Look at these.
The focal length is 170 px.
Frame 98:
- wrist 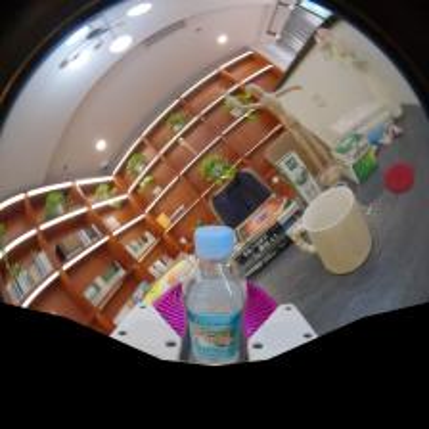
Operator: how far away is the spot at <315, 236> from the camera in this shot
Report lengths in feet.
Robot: 0.5 feet
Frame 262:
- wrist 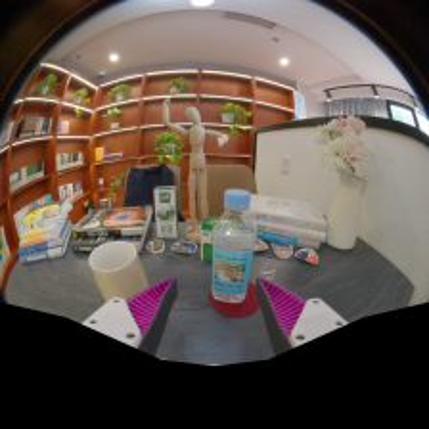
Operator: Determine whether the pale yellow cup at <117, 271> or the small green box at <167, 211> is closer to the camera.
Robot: The pale yellow cup
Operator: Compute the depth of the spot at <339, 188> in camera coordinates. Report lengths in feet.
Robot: 1.1 feet
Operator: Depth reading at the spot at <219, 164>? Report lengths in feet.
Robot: 7.6 feet
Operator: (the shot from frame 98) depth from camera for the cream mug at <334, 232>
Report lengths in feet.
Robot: 0.5 feet
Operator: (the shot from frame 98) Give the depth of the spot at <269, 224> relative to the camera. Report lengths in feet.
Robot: 1.2 feet
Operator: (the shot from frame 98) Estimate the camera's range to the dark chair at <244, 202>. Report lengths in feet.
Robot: 3.1 feet
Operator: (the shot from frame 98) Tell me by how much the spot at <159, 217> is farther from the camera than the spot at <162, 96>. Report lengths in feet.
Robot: 2.1 feet
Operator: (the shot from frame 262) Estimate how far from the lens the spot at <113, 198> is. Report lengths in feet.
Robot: 7.0 feet
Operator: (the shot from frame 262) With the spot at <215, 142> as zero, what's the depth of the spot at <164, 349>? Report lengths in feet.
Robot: -6.7 feet
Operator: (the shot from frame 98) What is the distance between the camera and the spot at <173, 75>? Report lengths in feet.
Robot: 5.3 feet
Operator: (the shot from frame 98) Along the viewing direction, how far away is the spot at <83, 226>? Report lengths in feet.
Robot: 4.9 feet
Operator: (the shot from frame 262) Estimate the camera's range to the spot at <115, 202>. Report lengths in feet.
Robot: 7.2 feet
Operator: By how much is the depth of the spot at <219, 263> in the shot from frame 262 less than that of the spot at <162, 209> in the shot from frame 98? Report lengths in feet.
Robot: 7.6 feet
